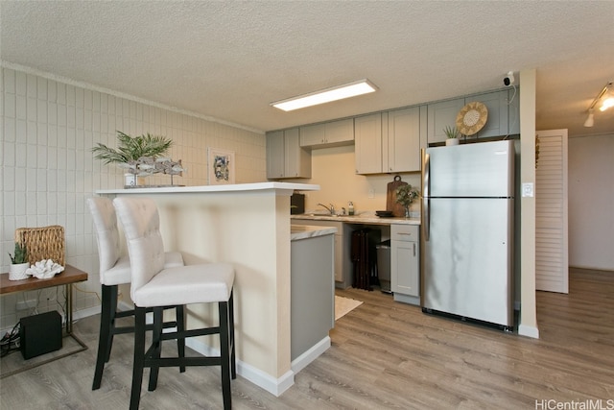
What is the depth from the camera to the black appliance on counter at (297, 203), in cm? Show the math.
Opposite edges: (297, 192), (297, 214)
Real size across the view ≈ 35.6 cm
Size in pixels = 214 − 192 = 22 px
Focal length ≈ 300 px
Distance = focal length × real size / size in pixels = 300 × 35.6 / 22 = 485.5 cm
